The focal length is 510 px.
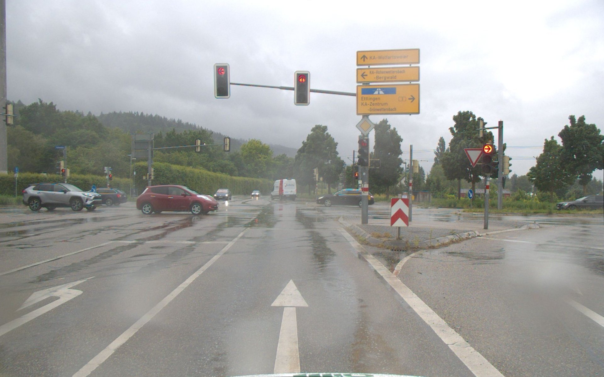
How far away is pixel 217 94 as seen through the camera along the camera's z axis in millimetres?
21102

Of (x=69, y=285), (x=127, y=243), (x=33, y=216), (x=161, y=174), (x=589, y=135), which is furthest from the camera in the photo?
(x=161, y=174)

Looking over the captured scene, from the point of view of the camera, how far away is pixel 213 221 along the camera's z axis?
22.0 meters

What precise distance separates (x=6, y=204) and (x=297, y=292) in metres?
38.1

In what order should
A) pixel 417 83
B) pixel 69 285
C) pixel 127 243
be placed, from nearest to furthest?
pixel 69 285 → pixel 127 243 → pixel 417 83

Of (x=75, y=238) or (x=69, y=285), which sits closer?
(x=69, y=285)

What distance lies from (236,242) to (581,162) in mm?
46177

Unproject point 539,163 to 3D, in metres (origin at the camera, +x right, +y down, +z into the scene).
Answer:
(30.61, -2.76, 66.84)

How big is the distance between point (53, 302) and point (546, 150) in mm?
69328

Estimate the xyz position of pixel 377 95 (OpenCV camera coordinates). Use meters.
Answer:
(2.92, -3.54, 21.10)

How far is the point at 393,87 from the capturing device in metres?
21.0

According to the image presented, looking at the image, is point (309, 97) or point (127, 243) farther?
point (309, 97)

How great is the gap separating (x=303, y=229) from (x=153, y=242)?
5.74 metres

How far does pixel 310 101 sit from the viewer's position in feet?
69.2

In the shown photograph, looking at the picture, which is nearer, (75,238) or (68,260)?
(68,260)

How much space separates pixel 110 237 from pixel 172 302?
893 cm

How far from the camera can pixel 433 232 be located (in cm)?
1628

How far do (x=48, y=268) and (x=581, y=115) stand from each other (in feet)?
176

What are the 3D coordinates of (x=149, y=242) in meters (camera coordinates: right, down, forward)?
(-4.19, 1.45, 13.54)

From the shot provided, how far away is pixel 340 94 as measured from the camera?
69.7 ft

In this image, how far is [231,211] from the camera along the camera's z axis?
30.5 m

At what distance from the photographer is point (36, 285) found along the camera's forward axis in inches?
301

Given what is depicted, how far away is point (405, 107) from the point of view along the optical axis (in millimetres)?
20929
